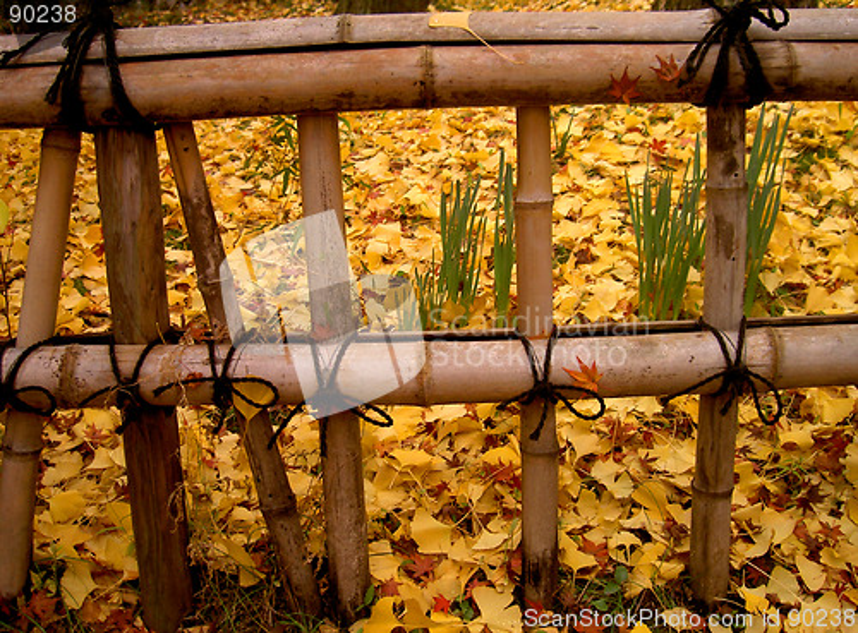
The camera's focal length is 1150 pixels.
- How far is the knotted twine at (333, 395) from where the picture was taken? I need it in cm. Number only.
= 115.3
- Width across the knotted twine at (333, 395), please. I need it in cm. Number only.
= 11.5
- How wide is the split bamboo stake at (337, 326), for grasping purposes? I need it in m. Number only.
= 0.034
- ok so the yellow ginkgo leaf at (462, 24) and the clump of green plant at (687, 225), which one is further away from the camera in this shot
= clump of green plant
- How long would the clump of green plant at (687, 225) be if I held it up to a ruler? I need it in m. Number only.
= 0.294
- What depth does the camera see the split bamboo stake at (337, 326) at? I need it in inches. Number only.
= 46.2
